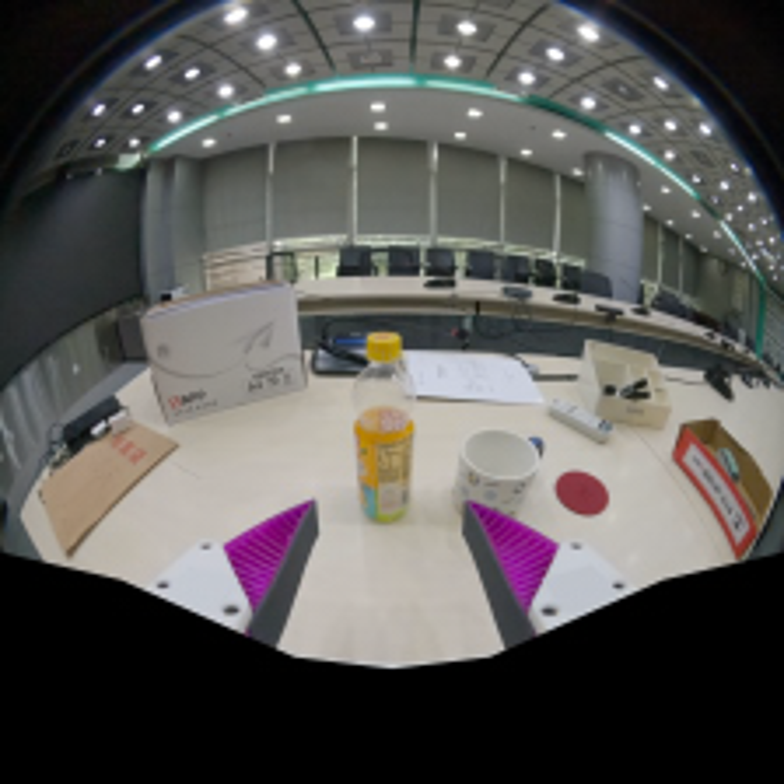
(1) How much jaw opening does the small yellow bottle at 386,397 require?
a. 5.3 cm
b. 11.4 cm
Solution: a.
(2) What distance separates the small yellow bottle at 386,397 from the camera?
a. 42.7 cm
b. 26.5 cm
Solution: b.
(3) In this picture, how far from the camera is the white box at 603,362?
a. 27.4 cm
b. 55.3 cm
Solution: b.
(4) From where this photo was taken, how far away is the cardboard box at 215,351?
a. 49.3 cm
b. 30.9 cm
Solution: a.
